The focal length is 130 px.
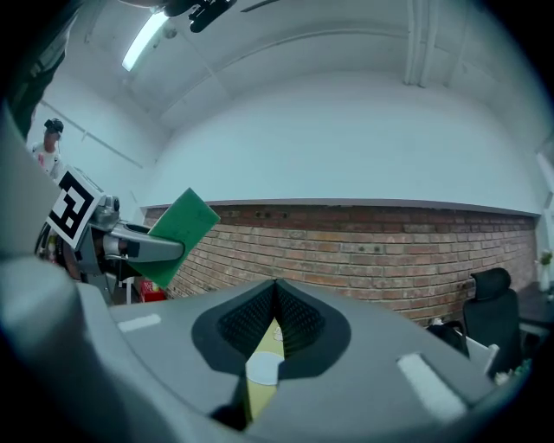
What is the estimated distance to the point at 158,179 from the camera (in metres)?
1.475

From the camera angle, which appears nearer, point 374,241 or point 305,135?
point 374,241

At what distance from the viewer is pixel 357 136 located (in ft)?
2.095

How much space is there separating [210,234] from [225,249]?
0.678 feet

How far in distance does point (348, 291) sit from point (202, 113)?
288.0cm

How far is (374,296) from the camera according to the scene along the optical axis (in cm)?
51.3

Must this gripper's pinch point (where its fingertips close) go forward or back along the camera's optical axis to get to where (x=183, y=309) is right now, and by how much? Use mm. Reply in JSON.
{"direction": "back", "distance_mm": 53}

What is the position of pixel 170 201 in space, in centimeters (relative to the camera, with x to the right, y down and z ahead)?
(-111.4, -17.8, 113.1)

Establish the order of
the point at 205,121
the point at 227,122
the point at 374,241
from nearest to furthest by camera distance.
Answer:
1. the point at 374,241
2. the point at 227,122
3. the point at 205,121

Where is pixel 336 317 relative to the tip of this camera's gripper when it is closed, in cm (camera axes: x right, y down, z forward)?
(3.8, -0.1, -5.1)

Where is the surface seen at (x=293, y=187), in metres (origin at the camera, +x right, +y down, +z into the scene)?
(0.082, -0.165, 0.685)

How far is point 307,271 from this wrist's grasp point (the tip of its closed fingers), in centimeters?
63.1

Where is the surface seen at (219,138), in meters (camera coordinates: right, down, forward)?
(-0.577, -0.798, 1.121)

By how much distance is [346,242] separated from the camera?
2.106 ft

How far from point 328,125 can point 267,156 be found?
0.454m

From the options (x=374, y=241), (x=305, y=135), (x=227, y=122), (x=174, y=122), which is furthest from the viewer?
(x=174, y=122)

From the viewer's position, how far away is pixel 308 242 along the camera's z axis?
2.337ft

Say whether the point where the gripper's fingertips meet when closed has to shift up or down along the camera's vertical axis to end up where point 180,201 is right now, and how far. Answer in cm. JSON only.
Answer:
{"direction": "up", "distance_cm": 7.8}

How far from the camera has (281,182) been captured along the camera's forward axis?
71.9 centimetres

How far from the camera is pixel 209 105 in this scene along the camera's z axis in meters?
1.575

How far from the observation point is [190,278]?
93.0 centimetres

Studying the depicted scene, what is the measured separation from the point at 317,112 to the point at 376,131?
44.3 cm

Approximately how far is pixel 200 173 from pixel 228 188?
44.5 centimetres

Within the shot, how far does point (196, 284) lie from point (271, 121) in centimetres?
145.1

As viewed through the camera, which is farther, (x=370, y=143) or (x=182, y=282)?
(x=182, y=282)

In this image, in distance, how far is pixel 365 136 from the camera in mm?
621

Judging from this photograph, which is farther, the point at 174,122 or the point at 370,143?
the point at 174,122
